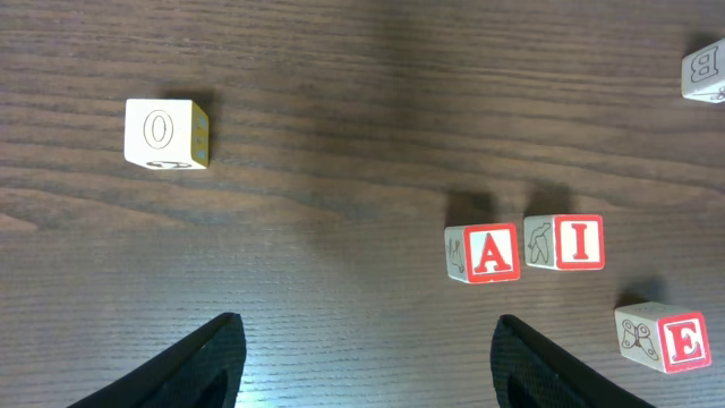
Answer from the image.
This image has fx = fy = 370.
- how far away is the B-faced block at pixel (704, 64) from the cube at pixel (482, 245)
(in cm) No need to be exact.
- It's about 20 cm.
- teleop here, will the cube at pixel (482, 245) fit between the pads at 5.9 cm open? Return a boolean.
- true
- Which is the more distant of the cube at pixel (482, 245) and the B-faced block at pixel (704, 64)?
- the B-faced block
